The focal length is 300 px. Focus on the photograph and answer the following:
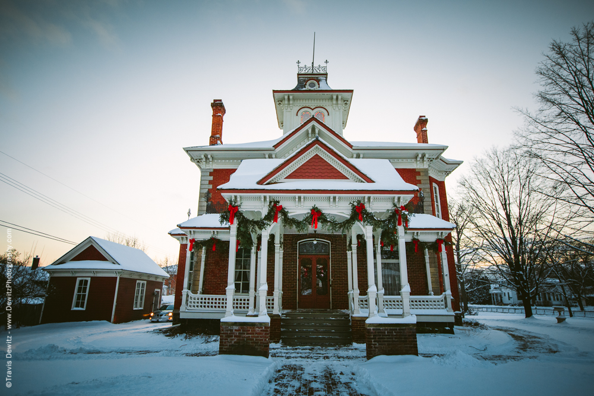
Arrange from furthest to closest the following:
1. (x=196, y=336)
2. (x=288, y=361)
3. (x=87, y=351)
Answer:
(x=196, y=336) → (x=87, y=351) → (x=288, y=361)

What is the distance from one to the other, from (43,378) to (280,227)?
8.14 metres

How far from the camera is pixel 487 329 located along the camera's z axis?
1471 cm

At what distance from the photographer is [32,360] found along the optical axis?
8.20 meters

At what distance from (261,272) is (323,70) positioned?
620 inches

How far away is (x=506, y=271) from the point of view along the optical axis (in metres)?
21.2

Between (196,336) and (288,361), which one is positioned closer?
(288,361)

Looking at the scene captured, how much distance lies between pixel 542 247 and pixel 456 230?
36.4ft

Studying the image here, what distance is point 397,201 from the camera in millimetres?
9594

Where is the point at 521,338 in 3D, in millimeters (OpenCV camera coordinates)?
(9234, 5782, 12281)

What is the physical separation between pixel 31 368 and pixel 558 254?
835 inches

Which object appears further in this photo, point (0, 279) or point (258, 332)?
point (0, 279)

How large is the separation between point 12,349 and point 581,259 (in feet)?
80.0

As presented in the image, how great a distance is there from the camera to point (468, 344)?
10.5 m

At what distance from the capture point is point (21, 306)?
56.3 ft

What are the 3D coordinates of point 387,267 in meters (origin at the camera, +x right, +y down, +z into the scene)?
(4.42, 3.39, 14.58)

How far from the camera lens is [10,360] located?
7.76 meters

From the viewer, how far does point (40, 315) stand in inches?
725

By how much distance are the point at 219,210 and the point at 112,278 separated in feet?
33.3

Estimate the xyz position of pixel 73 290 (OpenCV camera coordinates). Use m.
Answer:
(-14.09, 5.85, 18.89)

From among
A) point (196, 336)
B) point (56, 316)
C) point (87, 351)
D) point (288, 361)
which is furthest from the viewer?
point (56, 316)

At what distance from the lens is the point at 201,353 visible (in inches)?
355

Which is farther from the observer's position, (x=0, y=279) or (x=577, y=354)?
(x=0, y=279)
